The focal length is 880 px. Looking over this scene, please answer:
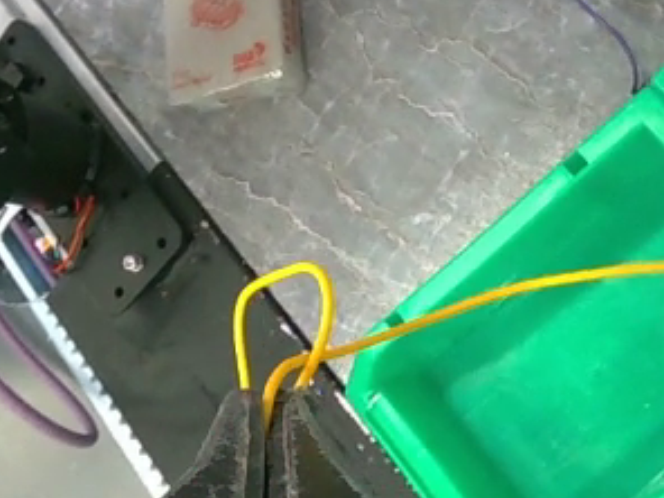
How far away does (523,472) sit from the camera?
39.2 cm

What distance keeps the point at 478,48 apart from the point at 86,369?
284 mm

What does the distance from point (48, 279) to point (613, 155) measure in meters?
0.353

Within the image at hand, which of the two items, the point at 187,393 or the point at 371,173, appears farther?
the point at 187,393

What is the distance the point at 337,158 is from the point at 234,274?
0.083 meters

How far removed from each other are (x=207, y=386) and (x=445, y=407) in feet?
0.445

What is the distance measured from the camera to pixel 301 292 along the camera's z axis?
45.4cm

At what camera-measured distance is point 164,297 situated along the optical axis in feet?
1.601

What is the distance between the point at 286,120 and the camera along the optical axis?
46.7 centimetres

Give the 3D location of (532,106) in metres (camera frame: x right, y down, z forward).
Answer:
(0.091, -0.064, 0.409)

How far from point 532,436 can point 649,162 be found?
132 mm

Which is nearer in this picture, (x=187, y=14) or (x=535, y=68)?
(x=535, y=68)

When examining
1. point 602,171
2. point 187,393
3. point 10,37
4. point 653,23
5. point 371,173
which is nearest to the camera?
point 602,171

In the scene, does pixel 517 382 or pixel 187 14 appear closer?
pixel 517 382

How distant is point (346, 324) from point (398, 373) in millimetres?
58

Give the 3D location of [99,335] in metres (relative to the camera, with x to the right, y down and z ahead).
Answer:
(-0.136, 0.051, 0.506)

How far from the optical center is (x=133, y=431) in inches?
19.26

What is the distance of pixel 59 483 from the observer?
1.688 feet

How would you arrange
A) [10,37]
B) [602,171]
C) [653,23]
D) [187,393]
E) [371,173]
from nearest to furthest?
1. [602,171]
2. [653,23]
3. [371,173]
4. [187,393]
5. [10,37]

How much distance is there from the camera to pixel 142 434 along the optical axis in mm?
486

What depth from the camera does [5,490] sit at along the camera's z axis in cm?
53.2

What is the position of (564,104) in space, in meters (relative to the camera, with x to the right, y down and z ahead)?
(0.103, -0.064, 0.403)

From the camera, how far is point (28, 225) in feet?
1.792
